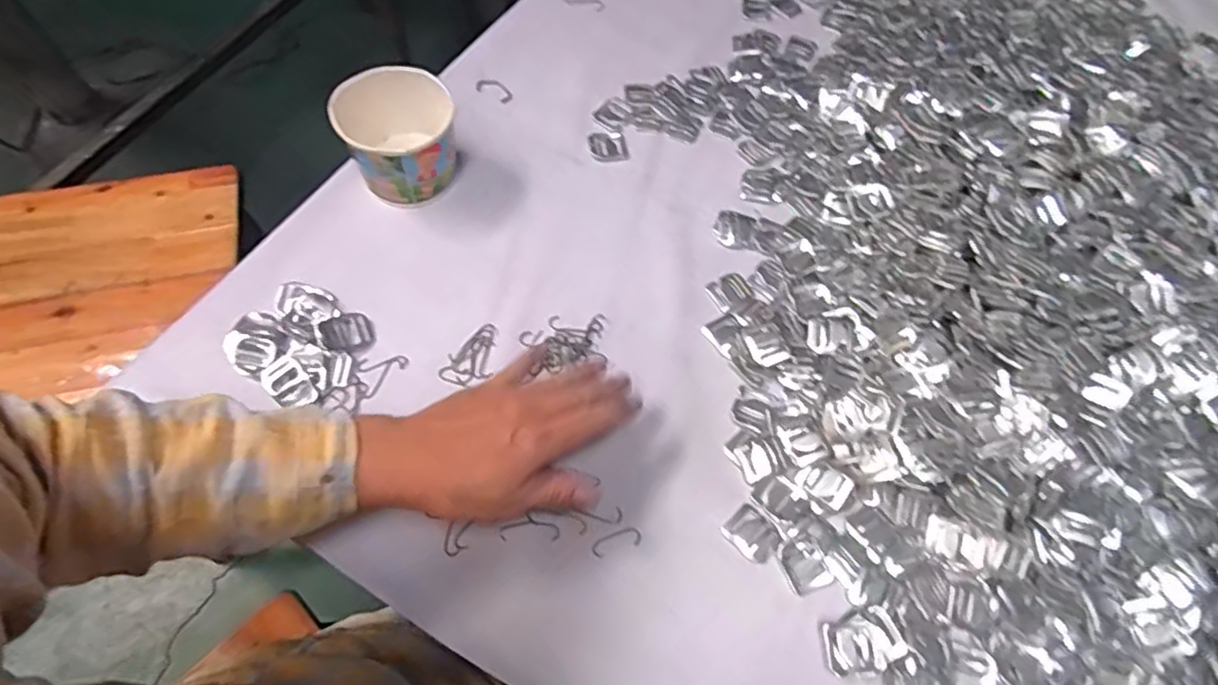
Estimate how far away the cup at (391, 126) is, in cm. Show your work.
Endpoints: (392, 65), (392, 204)
True size ≈ 11.6 cm
Size in the image = 204 − 65 = 139 px
Focal length ≈ 640 px
Distance from the camera = focal length × true size / size in the image = 640 × 11.6 / 139 = 53.4 cm
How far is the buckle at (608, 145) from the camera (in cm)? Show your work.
Endpoints: (587, 147), (627, 147)
True size ≈ 3.7 cm
Size in the image = 627 − 587 = 40 px
Distance from the camera = focal length × true size / size in the image = 640 × 3.7 / 40 = 59.2 cm
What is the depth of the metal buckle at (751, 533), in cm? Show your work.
Endpoints: (731, 516), (773, 554)
True size ≈ 3.9 cm
Size in the image = √((773 − 731)² + (554 − 516)²) = 57 px
Distance from the camera = focal length × true size / size in the image = 640 × 3.9 / 57 = 43.8 cm
